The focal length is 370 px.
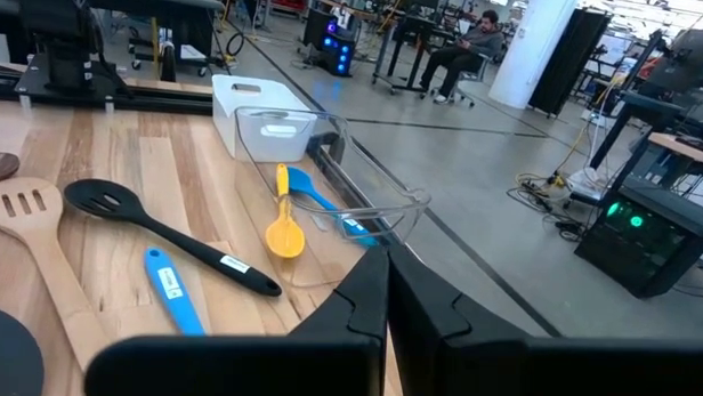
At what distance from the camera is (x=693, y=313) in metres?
2.261

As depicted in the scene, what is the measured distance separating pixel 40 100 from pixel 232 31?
205.04 inches

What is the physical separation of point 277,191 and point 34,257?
0.270 meters

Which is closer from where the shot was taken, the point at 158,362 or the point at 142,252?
the point at 158,362

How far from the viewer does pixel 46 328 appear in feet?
0.933

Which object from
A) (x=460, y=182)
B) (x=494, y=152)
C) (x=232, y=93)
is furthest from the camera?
(x=494, y=152)

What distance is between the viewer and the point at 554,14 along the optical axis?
496.9 cm

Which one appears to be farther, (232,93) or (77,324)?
(232,93)

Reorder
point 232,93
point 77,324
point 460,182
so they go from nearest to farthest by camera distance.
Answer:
point 77,324
point 232,93
point 460,182

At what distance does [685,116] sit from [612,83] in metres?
0.538

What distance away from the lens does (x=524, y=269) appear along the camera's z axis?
2.193 metres

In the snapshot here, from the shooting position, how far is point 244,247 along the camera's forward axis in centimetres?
42.4

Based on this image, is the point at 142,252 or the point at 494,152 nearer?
the point at 142,252

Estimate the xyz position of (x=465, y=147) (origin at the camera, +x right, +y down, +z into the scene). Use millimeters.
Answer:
(1196, -529, 3906)

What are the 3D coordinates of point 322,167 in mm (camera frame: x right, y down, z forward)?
(-49, -53, 637)

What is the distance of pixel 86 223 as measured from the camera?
0.389m

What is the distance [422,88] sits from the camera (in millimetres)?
5136

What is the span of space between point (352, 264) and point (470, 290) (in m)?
1.625

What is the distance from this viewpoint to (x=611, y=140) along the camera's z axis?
3.271 m

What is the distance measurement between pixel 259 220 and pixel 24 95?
42.2 centimetres

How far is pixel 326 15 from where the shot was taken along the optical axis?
4.813 meters

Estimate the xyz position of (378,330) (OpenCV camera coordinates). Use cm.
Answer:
(0.4, 2.1, 6.0)

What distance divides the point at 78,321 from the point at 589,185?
377.2 centimetres
